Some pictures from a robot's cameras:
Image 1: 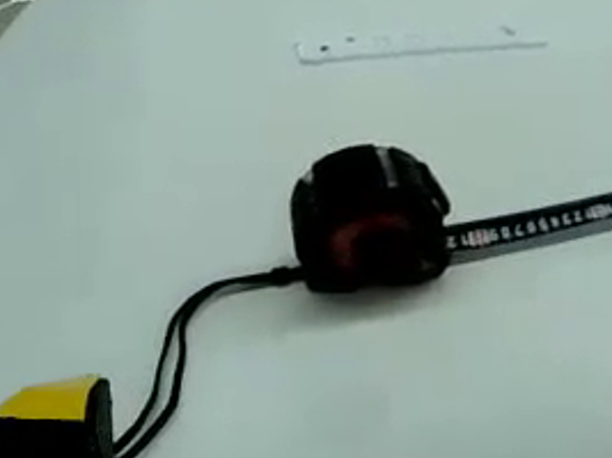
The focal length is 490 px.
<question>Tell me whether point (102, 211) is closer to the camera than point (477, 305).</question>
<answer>No</answer>
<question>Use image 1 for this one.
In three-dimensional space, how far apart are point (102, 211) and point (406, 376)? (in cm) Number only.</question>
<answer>25.0</answer>
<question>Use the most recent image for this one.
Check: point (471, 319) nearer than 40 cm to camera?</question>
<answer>Yes</answer>
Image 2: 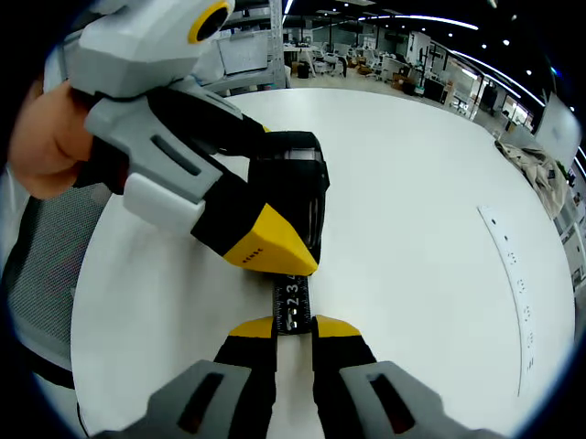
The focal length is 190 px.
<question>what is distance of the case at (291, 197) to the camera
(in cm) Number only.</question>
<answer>10.0</answer>
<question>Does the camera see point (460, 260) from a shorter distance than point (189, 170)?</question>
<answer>No</answer>
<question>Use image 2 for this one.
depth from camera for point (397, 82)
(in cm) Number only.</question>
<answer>302.0</answer>
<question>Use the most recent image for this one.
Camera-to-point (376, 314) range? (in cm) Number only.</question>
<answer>12.7</answer>
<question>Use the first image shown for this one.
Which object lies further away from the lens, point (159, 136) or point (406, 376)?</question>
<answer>point (159, 136)</answer>
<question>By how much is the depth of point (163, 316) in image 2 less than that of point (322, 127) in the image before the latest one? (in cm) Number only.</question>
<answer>28.6</answer>
